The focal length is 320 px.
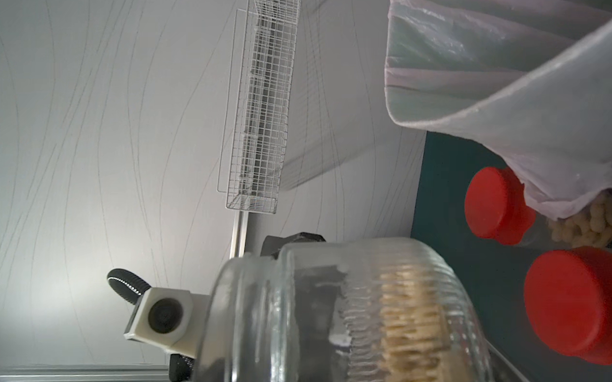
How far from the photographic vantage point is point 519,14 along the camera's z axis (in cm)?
20.9

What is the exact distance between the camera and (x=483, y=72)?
20.5 cm

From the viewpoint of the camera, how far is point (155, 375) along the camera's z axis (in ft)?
2.699

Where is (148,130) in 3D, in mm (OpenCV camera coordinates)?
(-327, -120, 747)

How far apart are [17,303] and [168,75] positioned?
55.6 centimetres

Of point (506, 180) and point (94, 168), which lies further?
point (94, 168)

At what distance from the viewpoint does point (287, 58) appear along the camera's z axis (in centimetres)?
74.2

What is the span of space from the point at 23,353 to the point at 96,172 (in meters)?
0.410

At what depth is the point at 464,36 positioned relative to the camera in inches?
8.36

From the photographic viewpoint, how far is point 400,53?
220mm

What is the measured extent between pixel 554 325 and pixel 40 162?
35.04 inches

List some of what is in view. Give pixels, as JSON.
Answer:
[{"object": "squat clear jar", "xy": [343, 360]}]

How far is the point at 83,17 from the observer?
702mm

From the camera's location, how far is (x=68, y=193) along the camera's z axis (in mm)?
755

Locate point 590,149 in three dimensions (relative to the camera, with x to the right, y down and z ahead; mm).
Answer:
(103, -14, 105)

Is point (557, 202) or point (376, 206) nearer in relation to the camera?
point (557, 202)

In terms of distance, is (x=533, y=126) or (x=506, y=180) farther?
(x=506, y=180)

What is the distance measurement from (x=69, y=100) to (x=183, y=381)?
24.77 inches
